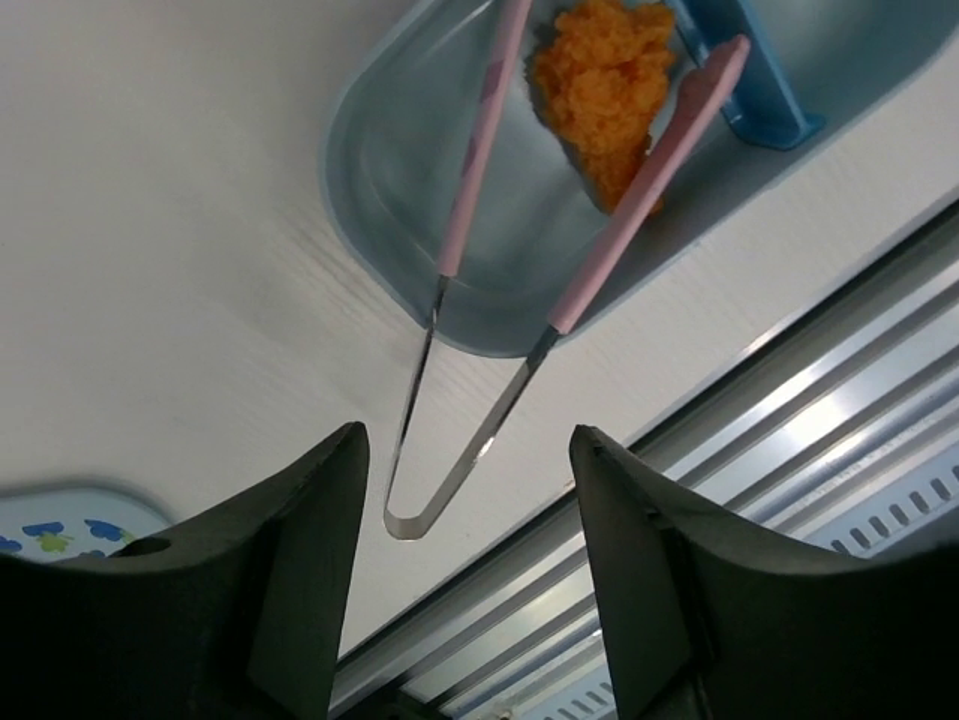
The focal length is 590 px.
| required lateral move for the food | Right |
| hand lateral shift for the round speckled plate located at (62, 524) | Left by 7.2 inches |
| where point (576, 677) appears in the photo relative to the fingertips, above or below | Below |
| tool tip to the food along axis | 3.1 inches |
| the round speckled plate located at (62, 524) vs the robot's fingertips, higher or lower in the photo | Lower |
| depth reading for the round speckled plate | 10.0 inches |
